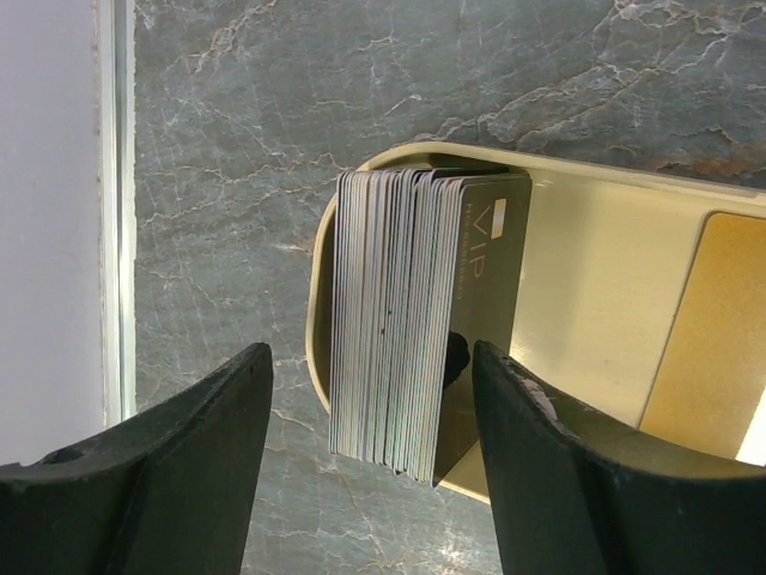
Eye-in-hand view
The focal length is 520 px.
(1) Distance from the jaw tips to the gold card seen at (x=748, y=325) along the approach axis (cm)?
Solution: 0.6 cm
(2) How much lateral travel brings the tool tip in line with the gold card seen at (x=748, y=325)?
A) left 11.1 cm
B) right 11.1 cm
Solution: B
